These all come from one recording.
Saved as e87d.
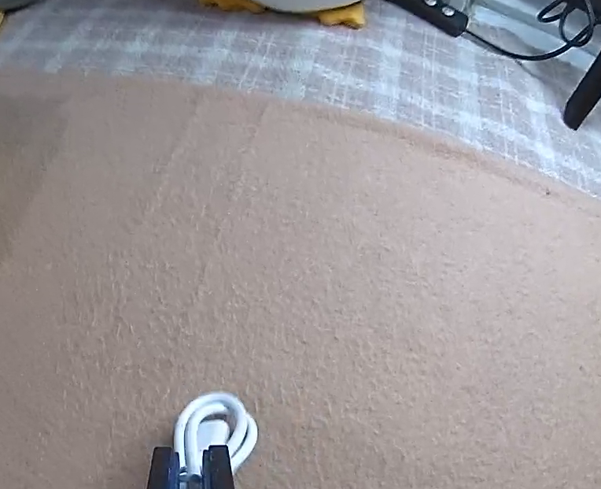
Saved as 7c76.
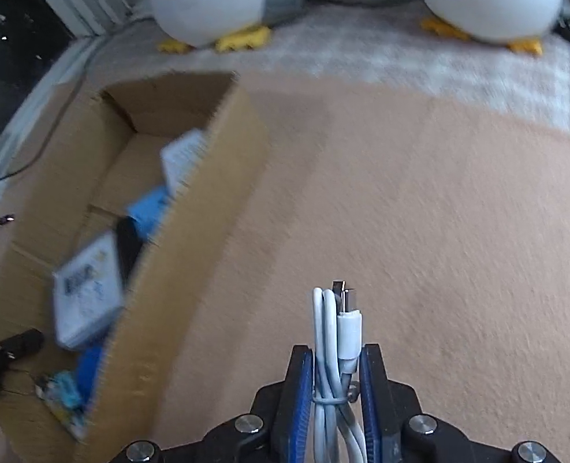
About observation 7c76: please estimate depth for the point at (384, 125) Roughly 0.225 m from the viewpoint.
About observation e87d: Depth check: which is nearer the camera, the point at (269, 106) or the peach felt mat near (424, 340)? It's the peach felt mat near (424, 340).
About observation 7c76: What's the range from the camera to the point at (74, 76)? 0.491 m from the camera.
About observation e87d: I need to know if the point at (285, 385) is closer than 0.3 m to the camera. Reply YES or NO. YES
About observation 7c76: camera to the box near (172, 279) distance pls About 0.178 m.
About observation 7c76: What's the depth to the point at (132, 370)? The depth is 0.160 m.
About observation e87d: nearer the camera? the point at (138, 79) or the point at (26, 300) That's the point at (26, 300).
